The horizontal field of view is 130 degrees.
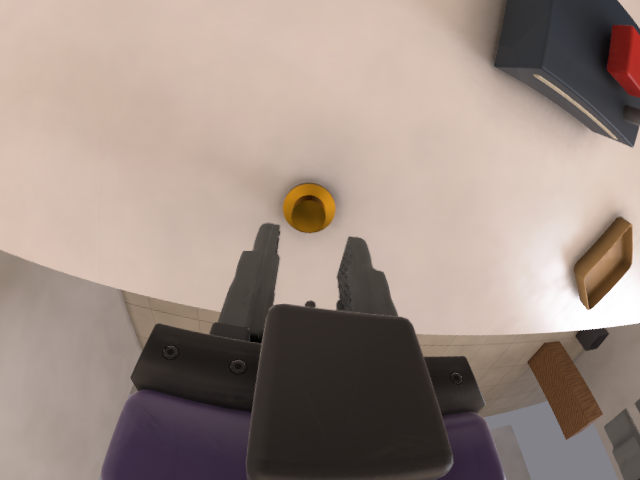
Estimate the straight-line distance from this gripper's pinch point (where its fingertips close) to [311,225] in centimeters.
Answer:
3.0

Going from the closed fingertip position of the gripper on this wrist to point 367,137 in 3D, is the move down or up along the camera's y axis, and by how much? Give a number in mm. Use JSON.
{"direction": "up", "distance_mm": 73}

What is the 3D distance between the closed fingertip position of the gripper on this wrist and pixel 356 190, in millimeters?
61

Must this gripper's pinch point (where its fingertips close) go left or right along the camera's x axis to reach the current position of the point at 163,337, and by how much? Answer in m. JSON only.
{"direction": "left", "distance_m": 0.035}

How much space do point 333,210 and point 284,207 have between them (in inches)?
1.32

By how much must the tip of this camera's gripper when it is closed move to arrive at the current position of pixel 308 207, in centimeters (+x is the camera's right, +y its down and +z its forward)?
(-0.2, -2.7, 2.0)

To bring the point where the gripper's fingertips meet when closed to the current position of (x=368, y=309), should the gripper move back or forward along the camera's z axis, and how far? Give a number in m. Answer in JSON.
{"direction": "back", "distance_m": 0.053}

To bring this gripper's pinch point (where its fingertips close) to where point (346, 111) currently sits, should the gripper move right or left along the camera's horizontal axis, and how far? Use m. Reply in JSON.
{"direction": "right", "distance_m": 0.022}

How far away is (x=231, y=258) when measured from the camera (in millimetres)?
219

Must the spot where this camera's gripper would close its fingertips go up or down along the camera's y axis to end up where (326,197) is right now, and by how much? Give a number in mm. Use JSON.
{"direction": "up", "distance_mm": 35}

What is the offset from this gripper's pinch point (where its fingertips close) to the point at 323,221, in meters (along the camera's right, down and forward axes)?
(0.008, -0.018, 0.024)

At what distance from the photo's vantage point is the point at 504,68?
0.431 ft

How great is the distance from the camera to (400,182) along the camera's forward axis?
0.190 metres

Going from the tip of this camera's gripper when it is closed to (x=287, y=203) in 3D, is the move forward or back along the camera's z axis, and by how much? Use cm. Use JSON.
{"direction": "forward", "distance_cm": 3.2}

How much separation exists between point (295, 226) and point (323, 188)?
1.32 inches

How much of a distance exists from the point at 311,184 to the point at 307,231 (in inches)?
1.23

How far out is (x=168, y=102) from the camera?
15.5cm

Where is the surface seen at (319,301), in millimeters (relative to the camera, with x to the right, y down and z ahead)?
(0, 54, 244)

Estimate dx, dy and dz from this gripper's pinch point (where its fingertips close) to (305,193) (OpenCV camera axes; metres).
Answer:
(-0.004, -0.037, 0.028)

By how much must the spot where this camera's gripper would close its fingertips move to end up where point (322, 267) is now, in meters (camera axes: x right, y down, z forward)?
(0.007, 0.016, 0.067)
